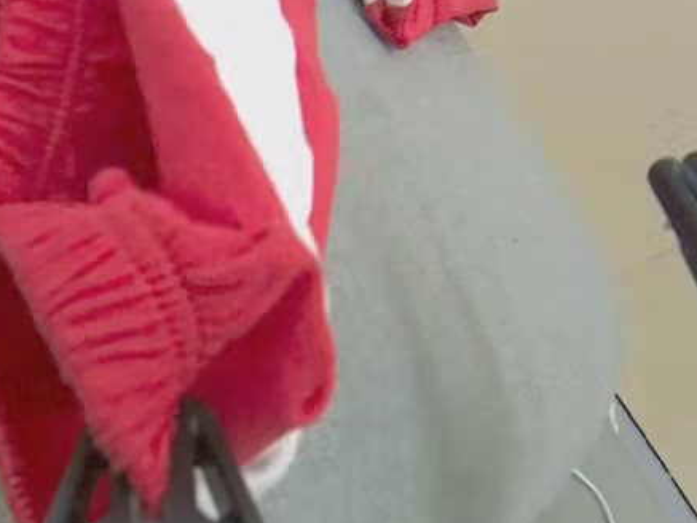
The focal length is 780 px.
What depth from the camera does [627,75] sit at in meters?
1.29

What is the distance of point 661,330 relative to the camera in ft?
4.32

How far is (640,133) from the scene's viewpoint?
129.1cm

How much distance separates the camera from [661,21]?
1.26 meters

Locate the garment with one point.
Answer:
[102,228]

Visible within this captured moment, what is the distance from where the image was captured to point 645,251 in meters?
1.31

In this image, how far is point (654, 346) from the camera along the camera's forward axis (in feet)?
4.33
